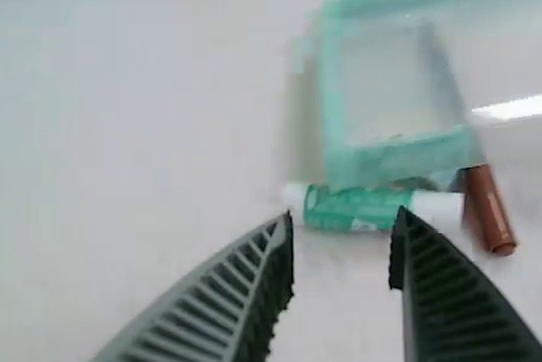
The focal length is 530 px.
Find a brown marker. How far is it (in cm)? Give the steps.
Pixel: (487, 218)
Endpoints: (469, 168), (499, 254)
Span in the image = sqrt((499 - 469)**2 + (254 - 168)**2) = 91 px
True span ~ 4.0 cm
Distance = focal length * true span / span in the image = 530 * 4.0 / 91 = 23.3 cm
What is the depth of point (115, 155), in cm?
30.9
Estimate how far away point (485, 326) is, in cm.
9.1
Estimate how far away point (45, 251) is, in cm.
28.2
